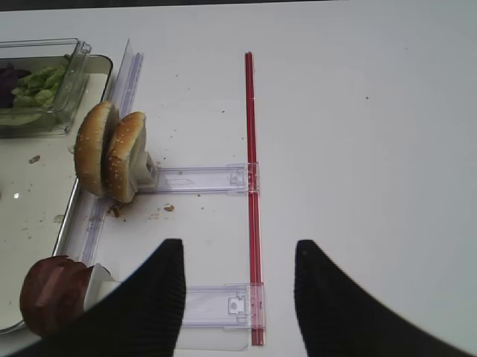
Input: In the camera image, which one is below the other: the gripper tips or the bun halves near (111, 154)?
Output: The gripper tips.
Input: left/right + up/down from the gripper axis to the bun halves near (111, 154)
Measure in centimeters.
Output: Left: 11.0 cm / down: 3.1 cm.
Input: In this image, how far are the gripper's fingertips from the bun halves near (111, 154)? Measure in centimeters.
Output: Approximately 22.8 cm.
